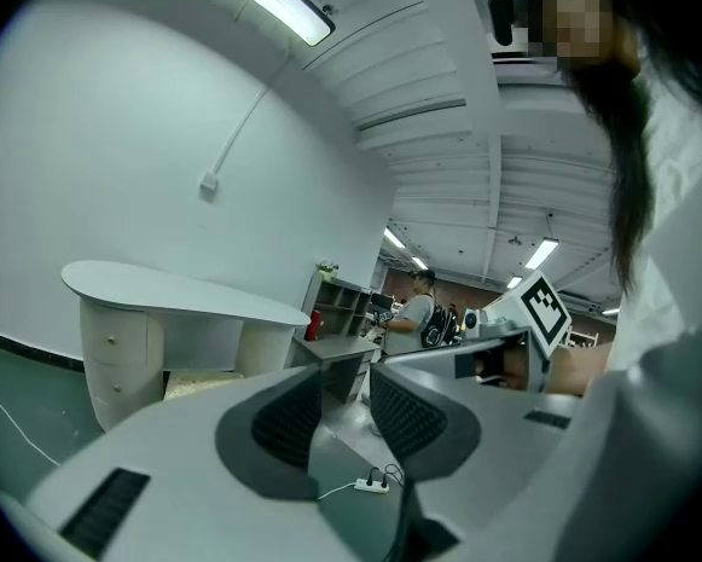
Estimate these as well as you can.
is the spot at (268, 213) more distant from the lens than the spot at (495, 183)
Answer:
No.
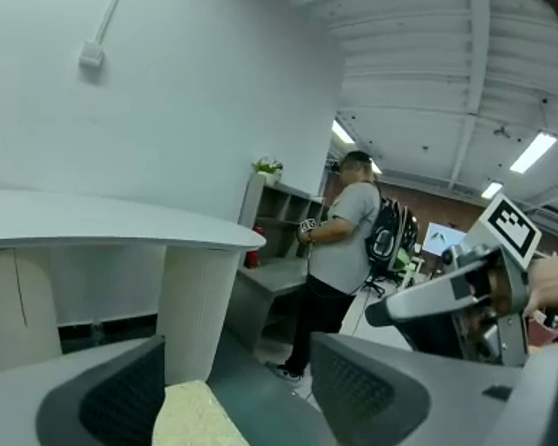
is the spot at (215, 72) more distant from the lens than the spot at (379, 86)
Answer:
No.
